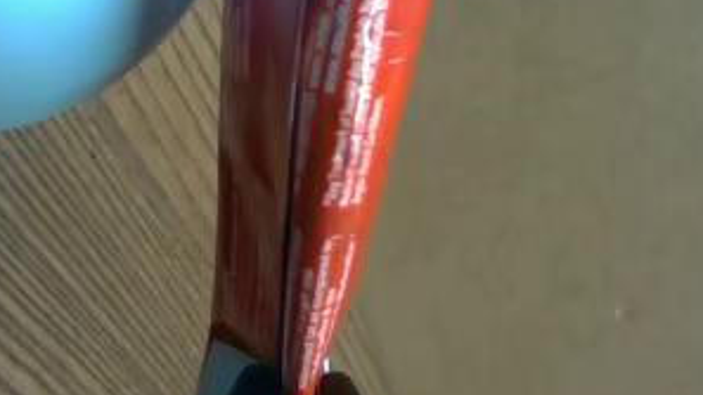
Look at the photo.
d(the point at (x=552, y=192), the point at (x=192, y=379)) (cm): 14.7
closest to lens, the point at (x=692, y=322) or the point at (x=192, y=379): point at (x=192, y=379)
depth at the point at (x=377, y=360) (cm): 39.8
